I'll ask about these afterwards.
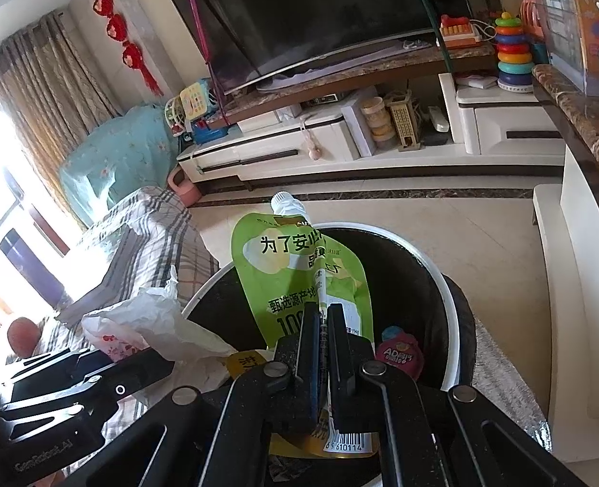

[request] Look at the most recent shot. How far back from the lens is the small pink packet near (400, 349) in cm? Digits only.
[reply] 22.8
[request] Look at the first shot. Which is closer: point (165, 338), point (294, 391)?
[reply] point (294, 391)
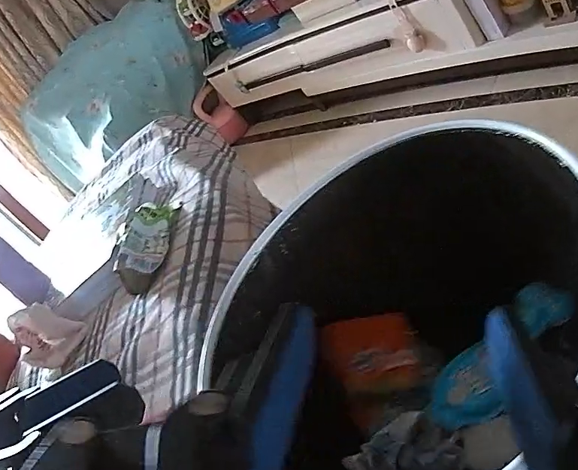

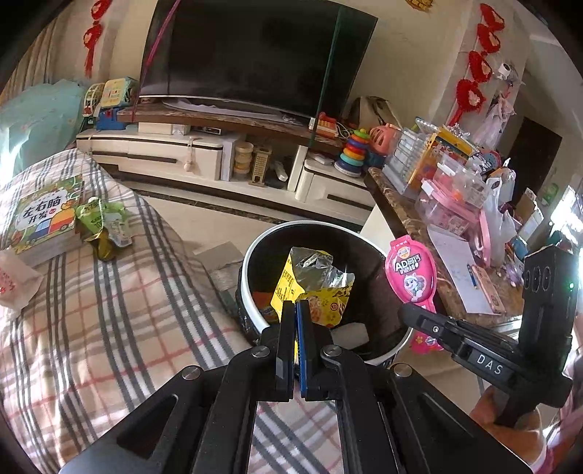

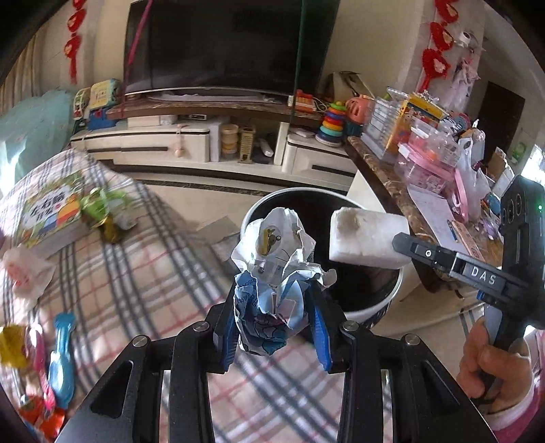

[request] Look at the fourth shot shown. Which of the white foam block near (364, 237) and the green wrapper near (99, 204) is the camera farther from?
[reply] green wrapper
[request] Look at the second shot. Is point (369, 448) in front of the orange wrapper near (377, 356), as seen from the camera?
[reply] yes
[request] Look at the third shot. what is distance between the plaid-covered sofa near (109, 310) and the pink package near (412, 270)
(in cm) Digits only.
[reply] 27.9
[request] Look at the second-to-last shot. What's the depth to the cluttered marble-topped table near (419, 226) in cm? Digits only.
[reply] 53.8
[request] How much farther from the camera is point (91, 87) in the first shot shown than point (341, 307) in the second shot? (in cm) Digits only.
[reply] 159.0
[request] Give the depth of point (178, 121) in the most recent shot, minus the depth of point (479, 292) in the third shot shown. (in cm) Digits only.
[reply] 58.4
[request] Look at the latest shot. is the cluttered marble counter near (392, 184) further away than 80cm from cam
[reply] no
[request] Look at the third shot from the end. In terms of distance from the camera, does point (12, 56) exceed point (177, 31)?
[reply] yes
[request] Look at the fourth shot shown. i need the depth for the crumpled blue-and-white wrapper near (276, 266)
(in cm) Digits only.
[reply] 10.5
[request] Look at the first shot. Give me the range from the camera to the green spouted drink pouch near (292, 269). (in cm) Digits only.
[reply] 13.4
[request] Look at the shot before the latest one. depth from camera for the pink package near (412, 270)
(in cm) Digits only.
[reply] 16.7
